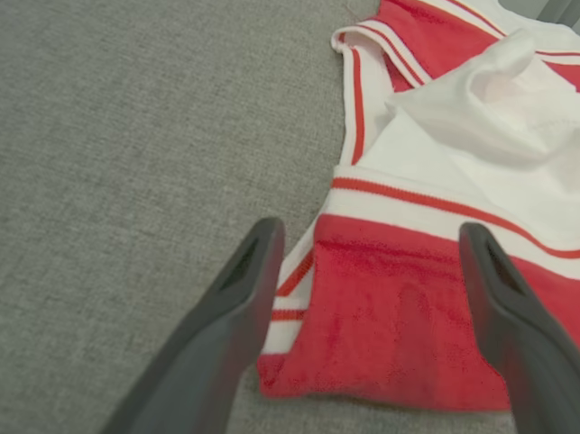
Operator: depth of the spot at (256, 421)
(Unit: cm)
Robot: It's about 10.7 centimeters away.
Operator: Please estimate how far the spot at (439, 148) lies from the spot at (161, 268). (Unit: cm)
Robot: Straight line: 10.3 centimeters.
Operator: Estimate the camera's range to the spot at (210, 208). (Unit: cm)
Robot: Close to 13.6 centimeters.
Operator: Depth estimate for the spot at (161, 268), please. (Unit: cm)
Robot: The depth is 12.3 centimeters.
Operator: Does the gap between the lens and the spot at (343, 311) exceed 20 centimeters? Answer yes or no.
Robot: No.
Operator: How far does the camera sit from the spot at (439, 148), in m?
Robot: I'd estimate 0.156 meters.
